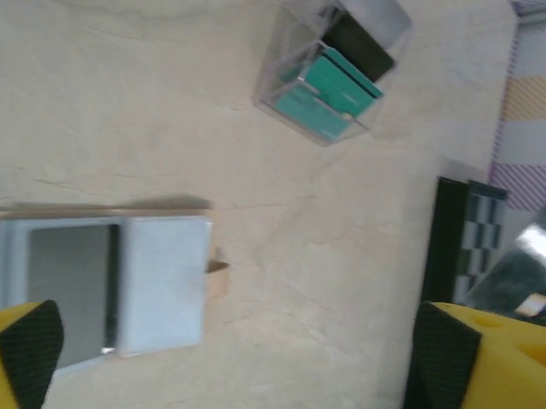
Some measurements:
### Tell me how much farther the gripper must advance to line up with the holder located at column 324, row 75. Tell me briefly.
It's 24.3 cm.

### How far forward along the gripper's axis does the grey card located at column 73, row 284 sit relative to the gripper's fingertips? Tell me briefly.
It's 10.7 cm.

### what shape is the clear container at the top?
It's a rectangular box shape.

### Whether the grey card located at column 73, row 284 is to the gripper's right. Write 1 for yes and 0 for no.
0

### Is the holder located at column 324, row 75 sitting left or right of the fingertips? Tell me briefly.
Easy: right.

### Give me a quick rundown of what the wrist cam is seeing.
A pale, marble-look surface with a clear container near the top holding teal, black and grey flat items. At lower left there's a white and grey boxy object on something tan, and along the right side there's a black and checkered strip next to striped material. Yellow and black gripper fingers show in the bottom corners.

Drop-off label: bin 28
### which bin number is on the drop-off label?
The label says bin 28.

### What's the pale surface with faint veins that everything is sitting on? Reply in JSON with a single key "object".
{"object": "marble-look surface"}

